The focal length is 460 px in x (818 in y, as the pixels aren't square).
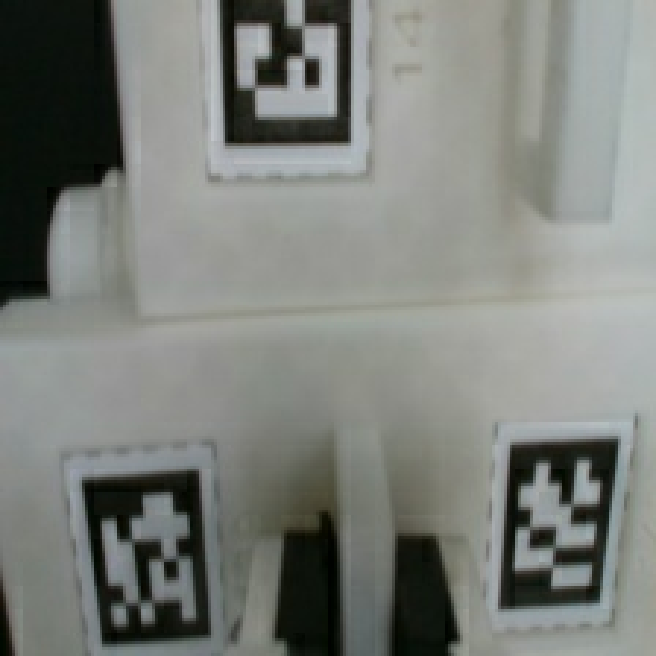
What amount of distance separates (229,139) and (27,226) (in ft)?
0.284

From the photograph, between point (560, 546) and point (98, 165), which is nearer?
point (560, 546)

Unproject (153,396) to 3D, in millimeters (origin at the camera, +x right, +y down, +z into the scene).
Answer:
(-27, 6, 69)

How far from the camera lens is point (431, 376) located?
7.2cm

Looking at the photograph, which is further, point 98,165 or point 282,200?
point 98,165

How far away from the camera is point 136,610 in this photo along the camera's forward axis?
7.6 cm

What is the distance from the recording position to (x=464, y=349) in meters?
0.071

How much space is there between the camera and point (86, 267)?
0.254ft

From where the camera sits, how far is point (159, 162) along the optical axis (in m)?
0.069

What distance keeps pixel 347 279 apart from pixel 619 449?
48mm

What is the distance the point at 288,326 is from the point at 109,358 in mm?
26

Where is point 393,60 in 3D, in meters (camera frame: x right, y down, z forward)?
(0.009, -0.023, 0.071)

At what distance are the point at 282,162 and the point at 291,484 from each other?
29 millimetres

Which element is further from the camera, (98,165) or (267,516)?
(98,165)

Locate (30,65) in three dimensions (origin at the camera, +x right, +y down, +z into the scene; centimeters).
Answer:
(-7.8, -3.7, 11.9)

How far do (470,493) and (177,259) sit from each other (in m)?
0.050

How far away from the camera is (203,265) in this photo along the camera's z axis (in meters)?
0.066

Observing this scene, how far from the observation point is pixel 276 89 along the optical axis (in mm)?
70

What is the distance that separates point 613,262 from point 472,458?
2.7 cm

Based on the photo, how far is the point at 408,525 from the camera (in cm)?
7.7

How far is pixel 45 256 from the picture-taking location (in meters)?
0.127
